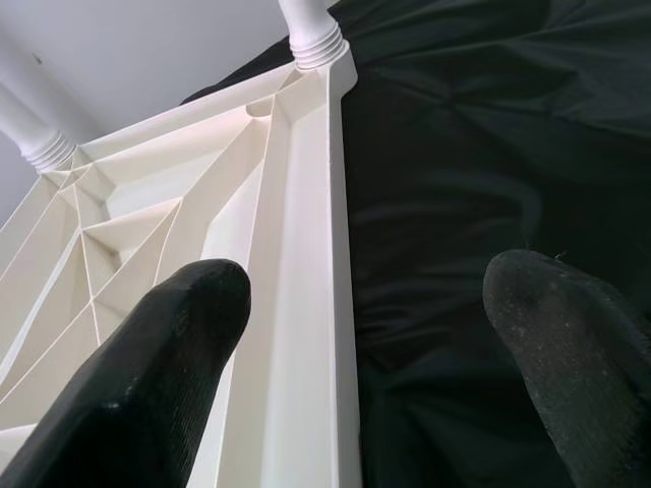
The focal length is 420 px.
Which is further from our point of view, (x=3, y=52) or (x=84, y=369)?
(x=3, y=52)

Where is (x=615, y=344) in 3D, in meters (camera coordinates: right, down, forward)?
(0.044, 0.015, 0.063)

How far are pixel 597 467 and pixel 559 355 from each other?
0.058 ft

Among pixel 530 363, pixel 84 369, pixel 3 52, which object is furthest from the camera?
pixel 3 52

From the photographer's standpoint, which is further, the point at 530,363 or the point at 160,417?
the point at 530,363

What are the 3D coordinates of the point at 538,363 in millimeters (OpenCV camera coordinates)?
(42, 24, 83)

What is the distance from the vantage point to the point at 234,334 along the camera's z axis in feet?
0.300

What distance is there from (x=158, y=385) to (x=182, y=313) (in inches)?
0.52

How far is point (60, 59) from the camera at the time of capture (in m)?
0.511

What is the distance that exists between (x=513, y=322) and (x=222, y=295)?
0.064 metres

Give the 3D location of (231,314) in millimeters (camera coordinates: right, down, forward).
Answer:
(-21, 15, 90)

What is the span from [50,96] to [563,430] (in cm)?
63.2

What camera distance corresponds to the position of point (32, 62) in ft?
1.636

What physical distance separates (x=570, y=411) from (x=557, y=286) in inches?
0.88

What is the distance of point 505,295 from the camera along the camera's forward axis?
0.093m

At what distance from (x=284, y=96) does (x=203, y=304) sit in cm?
29.0

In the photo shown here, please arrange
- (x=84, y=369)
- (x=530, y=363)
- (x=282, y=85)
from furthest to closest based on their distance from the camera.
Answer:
(x=282, y=85)
(x=530, y=363)
(x=84, y=369)

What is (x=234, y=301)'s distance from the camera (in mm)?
92

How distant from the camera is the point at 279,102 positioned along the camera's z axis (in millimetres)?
337

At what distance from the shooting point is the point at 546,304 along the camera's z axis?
0.076 m

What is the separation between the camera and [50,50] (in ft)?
1.653

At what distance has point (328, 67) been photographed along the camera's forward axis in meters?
0.337

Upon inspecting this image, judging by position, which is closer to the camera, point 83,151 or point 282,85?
point 282,85
